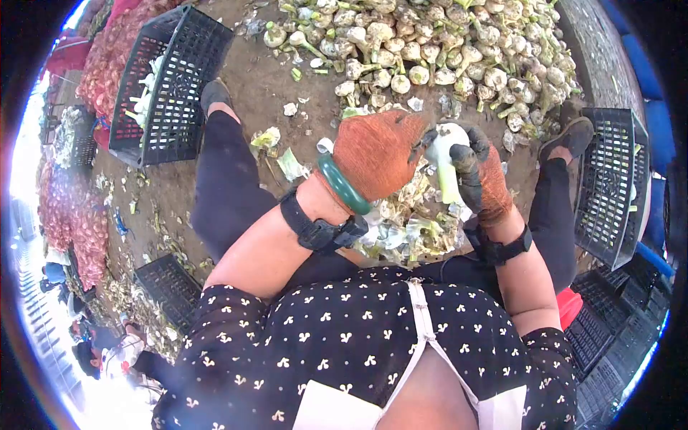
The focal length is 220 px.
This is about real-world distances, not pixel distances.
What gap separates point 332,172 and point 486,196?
6.78 inches

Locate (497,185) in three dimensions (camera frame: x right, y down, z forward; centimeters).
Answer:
(17.2, -3.0, 20.6)

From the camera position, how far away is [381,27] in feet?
1.14

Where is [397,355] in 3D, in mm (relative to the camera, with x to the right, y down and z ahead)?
(40, 113, 144)

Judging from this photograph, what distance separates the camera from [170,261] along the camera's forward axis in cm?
64.8

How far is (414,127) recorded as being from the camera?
173 millimetres

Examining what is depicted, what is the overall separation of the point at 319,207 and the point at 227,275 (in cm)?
12.8

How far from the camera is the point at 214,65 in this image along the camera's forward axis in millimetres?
454

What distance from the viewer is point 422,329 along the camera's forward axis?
161 mm

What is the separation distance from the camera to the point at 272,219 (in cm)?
21.7

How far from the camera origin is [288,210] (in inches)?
8.26

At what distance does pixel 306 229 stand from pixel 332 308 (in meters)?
0.08

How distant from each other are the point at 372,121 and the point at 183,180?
70.9cm

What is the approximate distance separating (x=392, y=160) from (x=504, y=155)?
20.86 inches

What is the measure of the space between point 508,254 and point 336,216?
8.80 inches

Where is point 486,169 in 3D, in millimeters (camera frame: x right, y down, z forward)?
(155, -47, 205)

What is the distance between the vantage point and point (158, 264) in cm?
59.4

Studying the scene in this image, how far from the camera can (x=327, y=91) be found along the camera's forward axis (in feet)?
1.65
